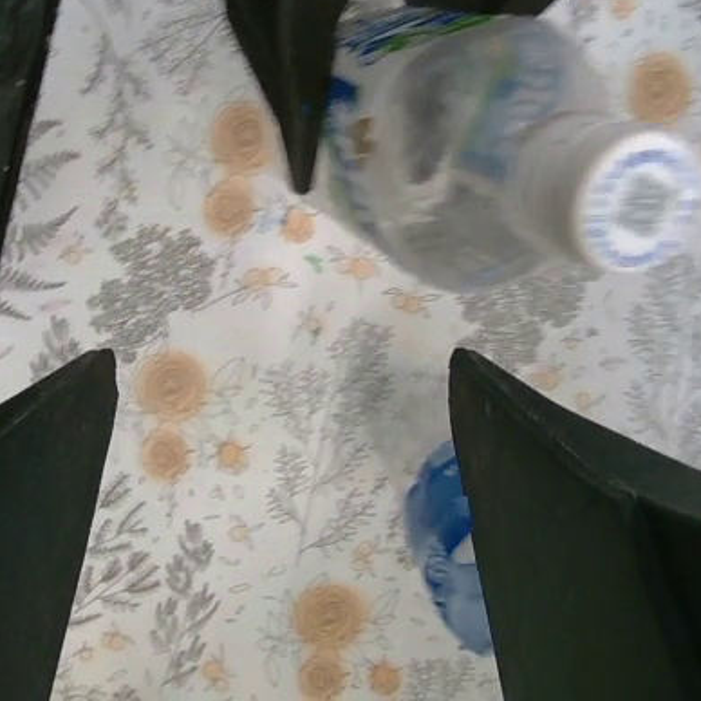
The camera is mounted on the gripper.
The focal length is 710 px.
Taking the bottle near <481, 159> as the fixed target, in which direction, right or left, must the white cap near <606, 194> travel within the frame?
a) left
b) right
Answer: a)
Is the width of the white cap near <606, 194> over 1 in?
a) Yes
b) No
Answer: a)
